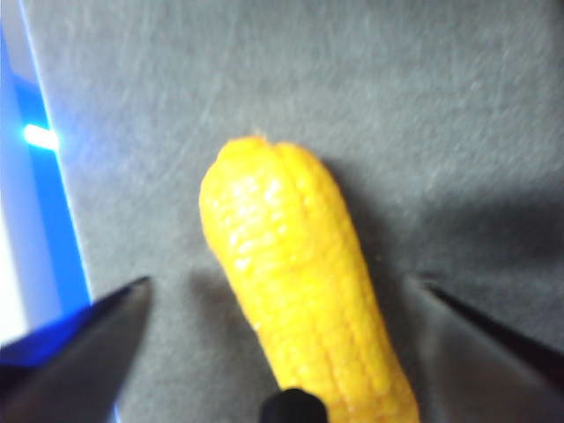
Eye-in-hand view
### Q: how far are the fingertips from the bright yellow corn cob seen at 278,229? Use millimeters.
33

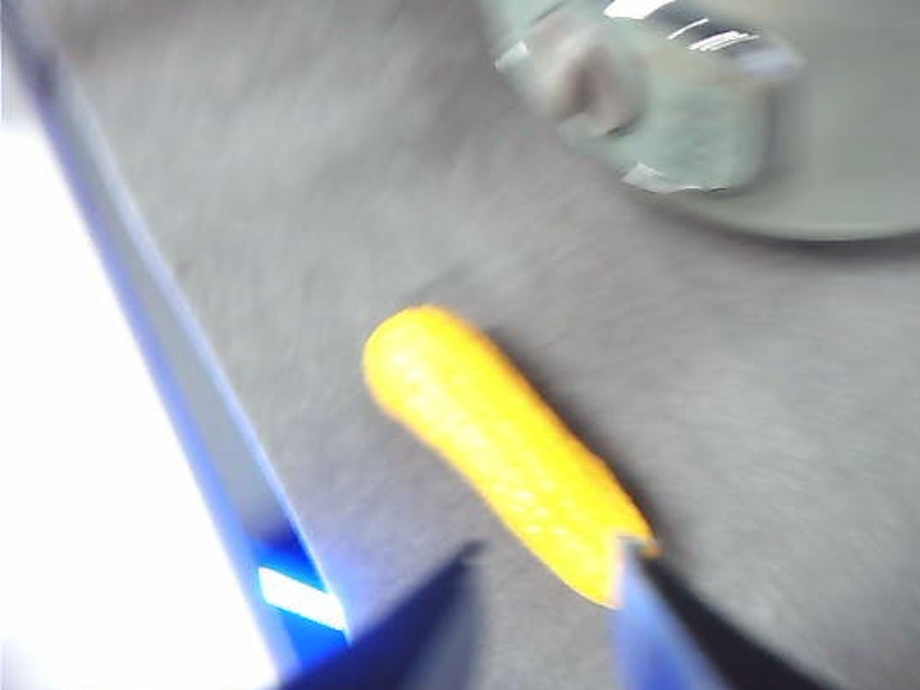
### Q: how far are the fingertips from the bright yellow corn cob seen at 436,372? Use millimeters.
151

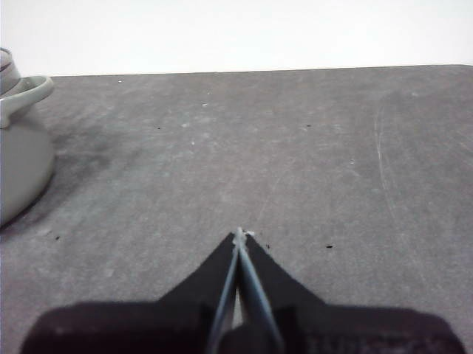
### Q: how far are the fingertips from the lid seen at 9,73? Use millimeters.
298

